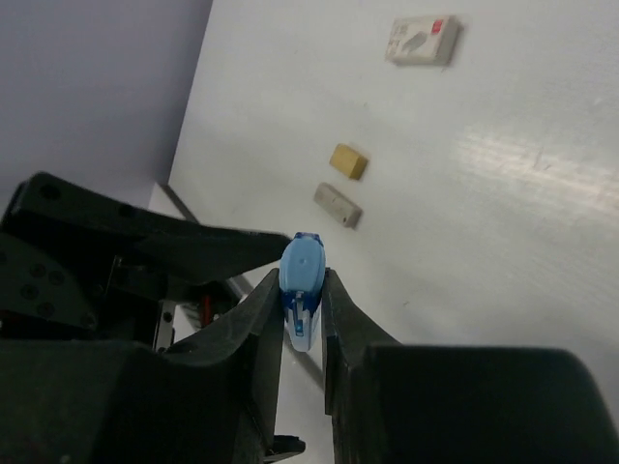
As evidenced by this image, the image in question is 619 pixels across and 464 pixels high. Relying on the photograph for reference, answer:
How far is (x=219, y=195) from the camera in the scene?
0.55 m

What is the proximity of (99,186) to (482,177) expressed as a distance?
2.194ft

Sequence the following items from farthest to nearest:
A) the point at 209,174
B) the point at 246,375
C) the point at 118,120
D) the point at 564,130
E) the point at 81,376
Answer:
1. the point at 118,120
2. the point at 209,174
3. the point at 564,130
4. the point at 246,375
5. the point at 81,376

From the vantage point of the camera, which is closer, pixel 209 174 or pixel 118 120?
pixel 209 174

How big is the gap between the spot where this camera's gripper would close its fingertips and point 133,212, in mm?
92

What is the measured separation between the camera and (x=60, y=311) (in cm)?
16.4

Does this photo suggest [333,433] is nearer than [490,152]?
Yes

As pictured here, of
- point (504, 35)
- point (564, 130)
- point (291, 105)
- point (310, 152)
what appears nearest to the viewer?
point (564, 130)

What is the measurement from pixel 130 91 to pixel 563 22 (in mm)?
647

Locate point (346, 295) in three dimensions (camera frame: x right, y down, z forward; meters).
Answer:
(0.008, 0.019, 0.112)

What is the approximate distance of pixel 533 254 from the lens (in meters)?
0.23

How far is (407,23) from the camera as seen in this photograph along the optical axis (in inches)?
11.63

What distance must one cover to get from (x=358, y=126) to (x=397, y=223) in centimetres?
10.2

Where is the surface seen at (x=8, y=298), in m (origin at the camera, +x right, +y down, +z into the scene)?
(-0.125, 0.028, 0.151)

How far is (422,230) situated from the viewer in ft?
0.94

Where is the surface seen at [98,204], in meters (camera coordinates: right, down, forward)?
(-0.102, -0.012, 0.175)

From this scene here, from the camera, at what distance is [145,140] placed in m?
0.70

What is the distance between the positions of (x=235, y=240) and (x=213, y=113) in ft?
1.51

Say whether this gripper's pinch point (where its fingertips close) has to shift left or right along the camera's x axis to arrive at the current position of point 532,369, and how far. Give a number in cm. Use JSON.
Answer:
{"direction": "right", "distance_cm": 2.5}

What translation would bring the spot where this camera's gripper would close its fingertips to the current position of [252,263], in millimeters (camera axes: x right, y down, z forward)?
(-29, -1, 52)

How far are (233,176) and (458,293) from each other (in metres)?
0.35

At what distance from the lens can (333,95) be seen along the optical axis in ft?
1.23

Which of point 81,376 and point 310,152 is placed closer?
point 81,376

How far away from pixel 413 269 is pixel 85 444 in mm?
275

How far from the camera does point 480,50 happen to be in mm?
263

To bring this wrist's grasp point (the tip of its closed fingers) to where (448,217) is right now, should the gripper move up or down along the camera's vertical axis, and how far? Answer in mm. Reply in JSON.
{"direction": "up", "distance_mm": 27}

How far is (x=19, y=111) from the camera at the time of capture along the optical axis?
58.0cm
